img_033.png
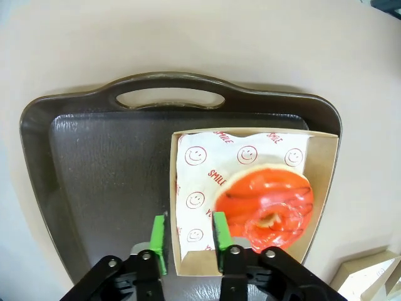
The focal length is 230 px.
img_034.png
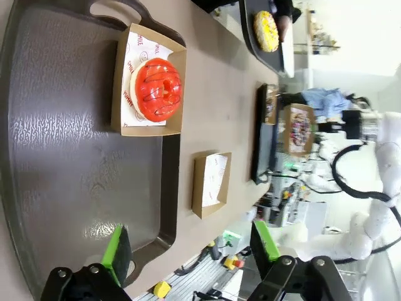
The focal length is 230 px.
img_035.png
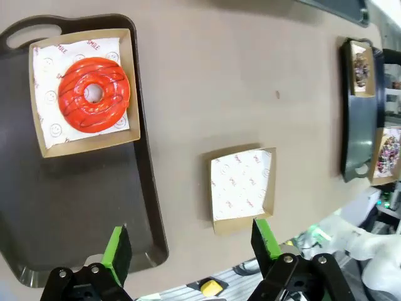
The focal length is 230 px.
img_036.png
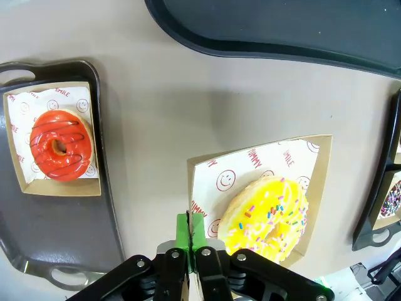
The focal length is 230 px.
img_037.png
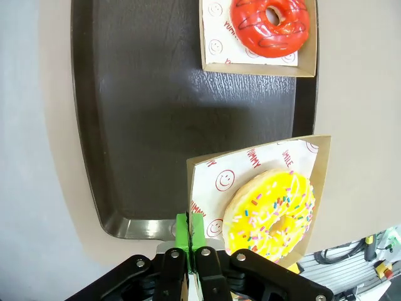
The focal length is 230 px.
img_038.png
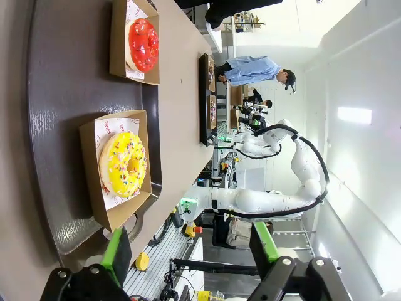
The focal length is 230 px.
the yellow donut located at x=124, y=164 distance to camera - 29.0 cm
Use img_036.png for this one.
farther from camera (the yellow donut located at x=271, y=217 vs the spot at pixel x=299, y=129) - the spot at pixel x=299, y=129
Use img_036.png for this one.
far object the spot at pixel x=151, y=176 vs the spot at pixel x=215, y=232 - the spot at pixel x=151, y=176
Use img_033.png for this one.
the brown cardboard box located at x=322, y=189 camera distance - 17.9 cm
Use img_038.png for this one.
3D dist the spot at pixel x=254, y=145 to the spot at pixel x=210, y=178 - 68.7 cm
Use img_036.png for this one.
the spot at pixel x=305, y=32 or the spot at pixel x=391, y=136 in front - the spot at pixel x=305, y=32
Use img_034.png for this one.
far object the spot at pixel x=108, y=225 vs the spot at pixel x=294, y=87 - the spot at pixel x=294, y=87
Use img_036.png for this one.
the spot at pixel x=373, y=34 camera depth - 25.9 cm
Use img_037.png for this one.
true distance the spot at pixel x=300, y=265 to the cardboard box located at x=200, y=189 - 64.2 cm
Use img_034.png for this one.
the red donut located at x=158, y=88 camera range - 30.2 cm
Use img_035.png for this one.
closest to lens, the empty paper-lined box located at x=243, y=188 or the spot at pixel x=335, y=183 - the empty paper-lined box located at x=243, y=188
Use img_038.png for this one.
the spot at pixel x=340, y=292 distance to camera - 6.5 cm
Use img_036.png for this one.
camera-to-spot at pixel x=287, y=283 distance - 7.4 cm
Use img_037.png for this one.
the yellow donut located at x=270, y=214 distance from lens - 16.4 cm
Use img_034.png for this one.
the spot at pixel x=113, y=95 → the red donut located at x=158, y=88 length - 6.3 cm
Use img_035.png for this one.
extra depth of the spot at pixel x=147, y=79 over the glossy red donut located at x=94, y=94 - 5.7 cm
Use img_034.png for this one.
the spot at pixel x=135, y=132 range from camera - 30.6 cm
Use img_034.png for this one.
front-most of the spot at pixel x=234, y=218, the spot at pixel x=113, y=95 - the spot at pixel x=113, y=95
